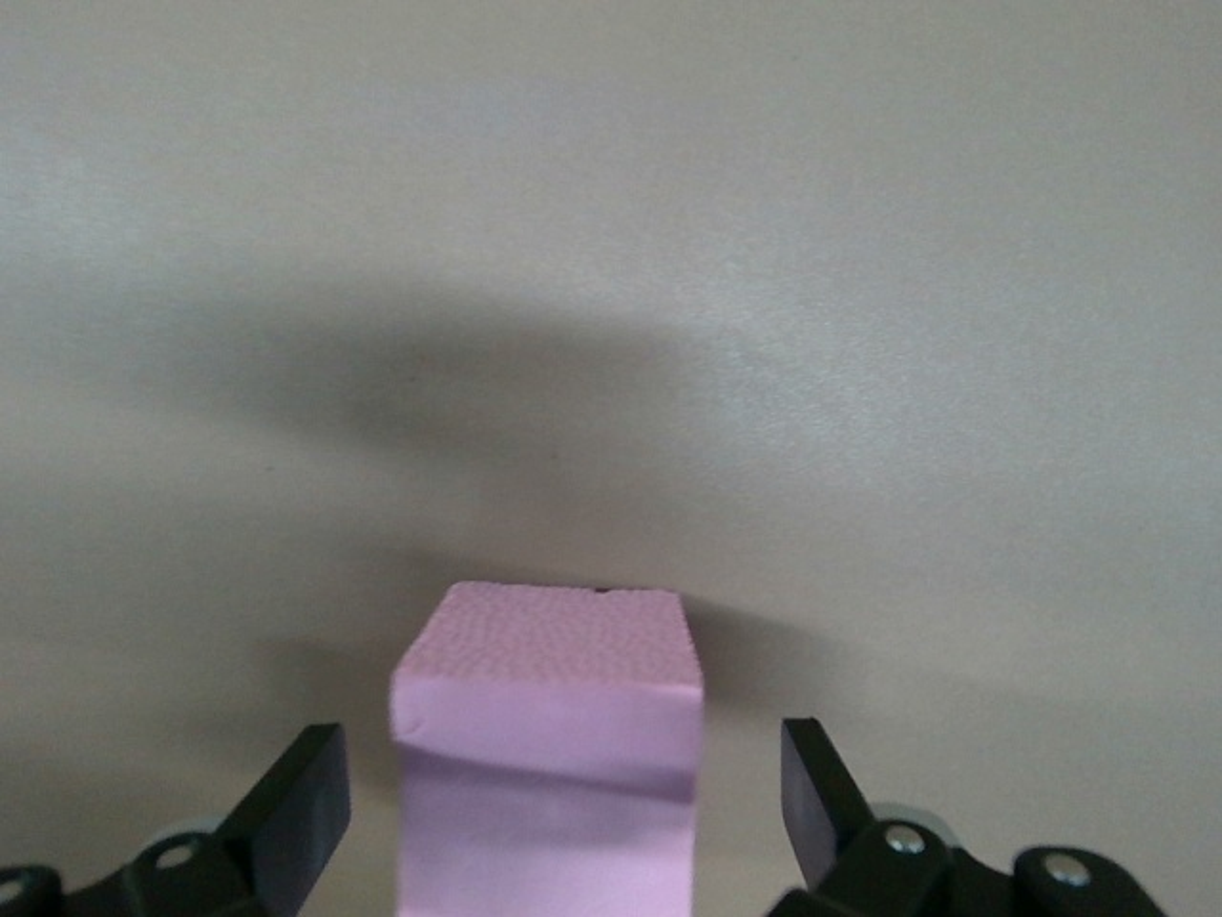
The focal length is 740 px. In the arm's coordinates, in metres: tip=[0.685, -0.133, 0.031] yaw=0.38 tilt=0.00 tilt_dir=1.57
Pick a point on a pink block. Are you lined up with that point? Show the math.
Pink block: at (545, 702)
Where the gripper would land: (567, 730)
Gap right in the picture ≈ -0.002 m
Gap up in the picture ≈ 0.016 m
Picture right, in the arm's axes = (cos(yaw), sin(yaw)) = (cos(0.38), sin(0.38)) = (0.929, 0.371)
Picture up, in the arm's axes = (-sin(yaw), cos(yaw)) = (-0.371, 0.929)
Move = gap right · picture right + gap up · picture up = -0.002 · (0.929, 0.371) + 0.016 · (-0.371, 0.929) = (-0.008, 0.014) m
Goal = tip + move = (0.685, -0.133) + (-0.008, 0.014) = (0.677, -0.119) m
Distance to move = √((-0.008)² + 0.014²) = 0.016 m
Lined up (within 0.02 m)? 0.016 < 0.02, so yes
